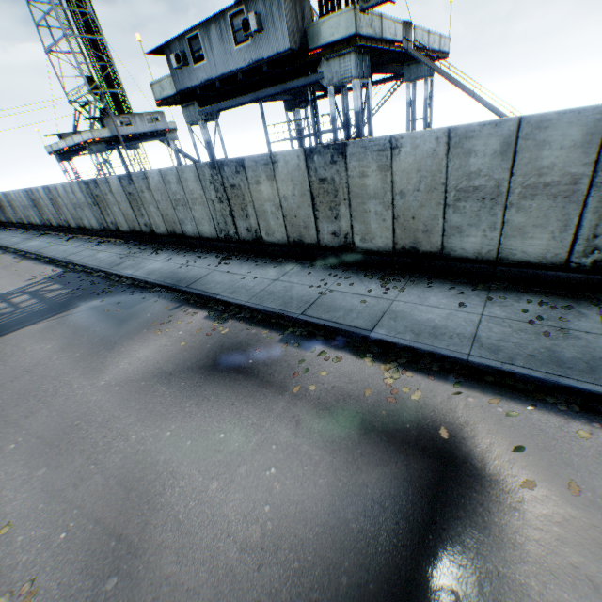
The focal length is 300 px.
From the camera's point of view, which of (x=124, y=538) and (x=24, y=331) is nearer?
(x=124, y=538)

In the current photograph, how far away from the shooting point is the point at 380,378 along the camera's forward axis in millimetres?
5492

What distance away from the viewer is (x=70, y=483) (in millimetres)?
4719

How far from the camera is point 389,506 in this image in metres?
3.70

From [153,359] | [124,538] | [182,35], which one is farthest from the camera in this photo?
[182,35]

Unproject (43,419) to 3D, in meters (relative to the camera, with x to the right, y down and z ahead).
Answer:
(-5.18, 2.40, 6.06)

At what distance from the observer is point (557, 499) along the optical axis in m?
3.48

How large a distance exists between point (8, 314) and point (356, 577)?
46.7 feet

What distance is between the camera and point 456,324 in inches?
241

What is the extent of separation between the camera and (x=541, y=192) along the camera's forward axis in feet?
19.4

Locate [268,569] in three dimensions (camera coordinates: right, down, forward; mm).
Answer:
(-364, 3009, 3373)

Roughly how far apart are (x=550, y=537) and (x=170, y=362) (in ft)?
22.7

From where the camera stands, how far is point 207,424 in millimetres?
5258

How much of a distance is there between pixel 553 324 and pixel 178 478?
7010 millimetres

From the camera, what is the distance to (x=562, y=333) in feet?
17.8

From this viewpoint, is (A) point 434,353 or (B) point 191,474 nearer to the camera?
(B) point 191,474

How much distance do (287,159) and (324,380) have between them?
645 cm

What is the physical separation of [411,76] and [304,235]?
1498cm

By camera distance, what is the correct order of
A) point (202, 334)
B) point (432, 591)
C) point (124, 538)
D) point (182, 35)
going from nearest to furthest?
point (432, 591) < point (124, 538) < point (202, 334) < point (182, 35)

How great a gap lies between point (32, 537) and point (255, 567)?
323cm

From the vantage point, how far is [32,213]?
24.9 m

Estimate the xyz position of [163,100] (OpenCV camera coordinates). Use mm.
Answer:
(-6967, -10154, 15219)
